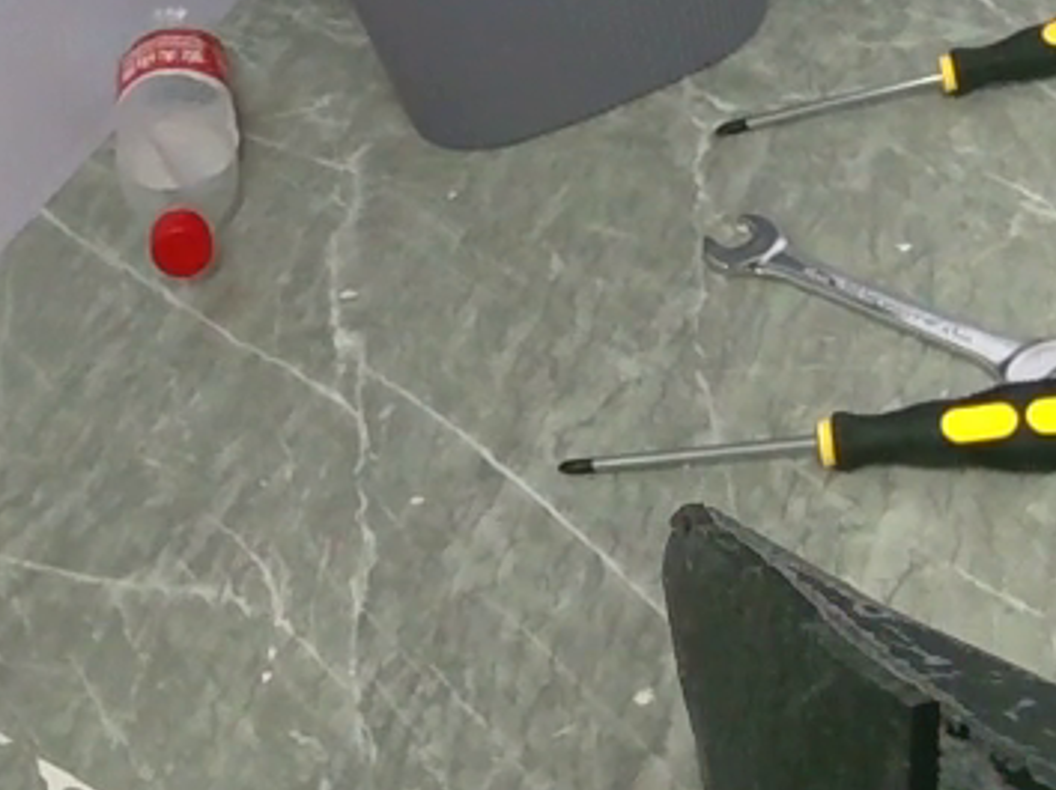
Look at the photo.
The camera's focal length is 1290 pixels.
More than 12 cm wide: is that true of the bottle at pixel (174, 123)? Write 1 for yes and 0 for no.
0
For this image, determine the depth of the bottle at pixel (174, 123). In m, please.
Approx. 0.735 m.
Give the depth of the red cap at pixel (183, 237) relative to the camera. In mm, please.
Approx. 654 mm.
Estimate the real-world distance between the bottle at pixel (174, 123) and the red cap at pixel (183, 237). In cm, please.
Approx. 11.1 cm.
